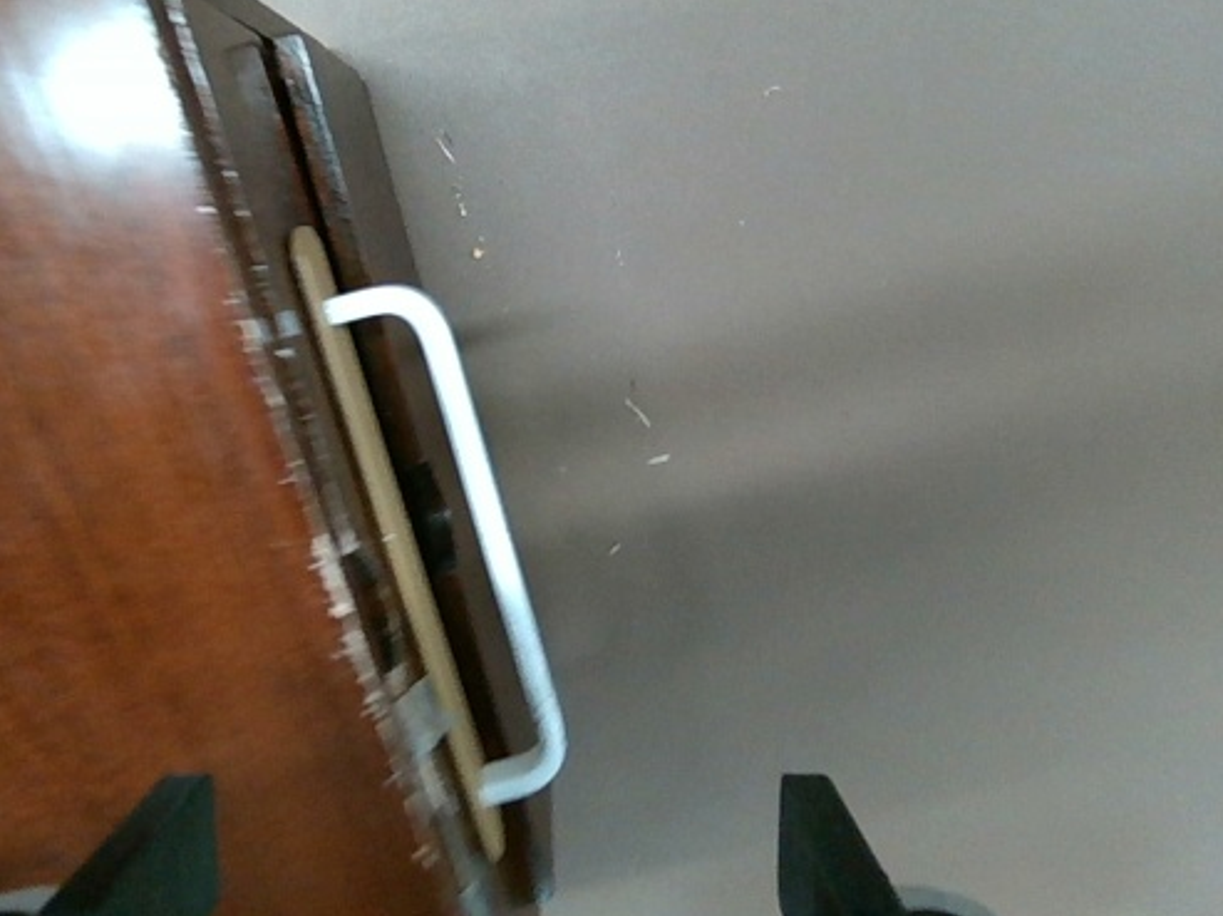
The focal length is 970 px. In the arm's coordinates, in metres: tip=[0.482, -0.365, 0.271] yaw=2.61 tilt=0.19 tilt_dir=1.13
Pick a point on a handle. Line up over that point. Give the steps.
Handle: at (514, 778)
Going straight down, the gripper lands at: (515, 532)
Offset right in the picture ~ -0.002 m
Offset up in the picture ~ -0.081 m
Picture right, in the arm's axes = (cos(yaw), sin(yaw)) = (cos(2.61), sin(2.61)) = (-0.862, 0.507)
Picture up, in the arm's axes = (-sin(yaw), cos(yaw)) = (-0.507, -0.862)
Move = offset right * picture right + offset up * picture up = -0.002 * (-0.862, 0.507) + (-0.081) * (-0.507, -0.862) = (0.043, 0.069) m
New position = tip + move = (0.482, -0.365) + (0.043, 0.069) = (0.525, -0.296) m
Distance to move = sqrt(0.043**2 + 0.069**2) = 0.081 m
Already lined up (within 0.02 m)? 0.081 >= 0.02, so no
